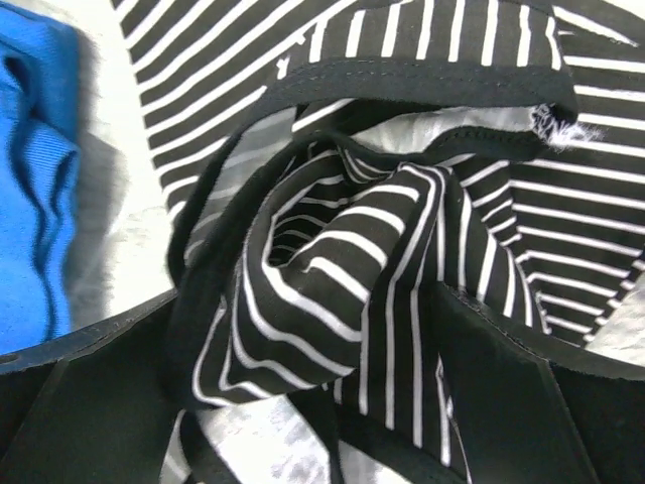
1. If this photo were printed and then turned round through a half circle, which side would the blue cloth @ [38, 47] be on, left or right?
Right.
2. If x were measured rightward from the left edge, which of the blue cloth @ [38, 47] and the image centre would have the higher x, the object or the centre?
The centre.
